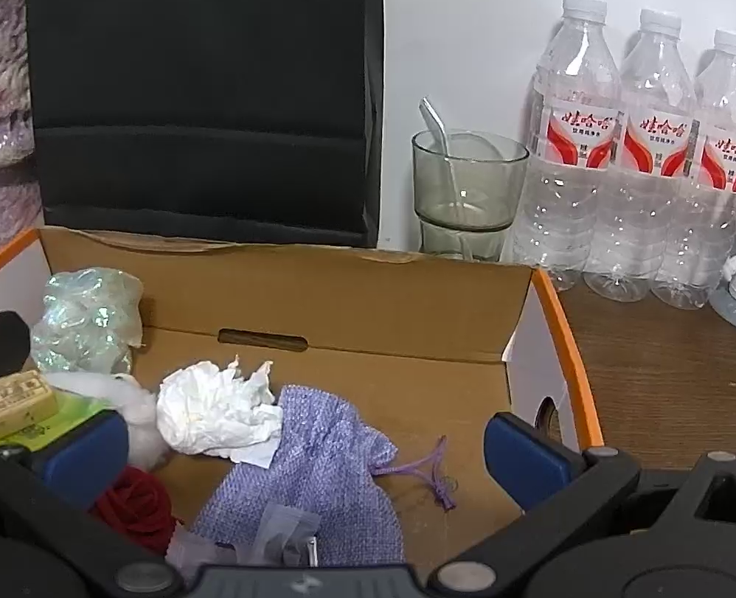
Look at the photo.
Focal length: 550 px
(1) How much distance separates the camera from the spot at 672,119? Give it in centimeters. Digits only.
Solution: 34.0
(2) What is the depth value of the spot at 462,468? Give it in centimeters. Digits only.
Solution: 27.1
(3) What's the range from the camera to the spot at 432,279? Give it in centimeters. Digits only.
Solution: 31.4
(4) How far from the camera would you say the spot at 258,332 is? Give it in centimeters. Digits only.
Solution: 35.0
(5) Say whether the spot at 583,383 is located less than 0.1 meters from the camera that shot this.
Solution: No
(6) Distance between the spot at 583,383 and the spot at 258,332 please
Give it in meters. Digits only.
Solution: 0.210
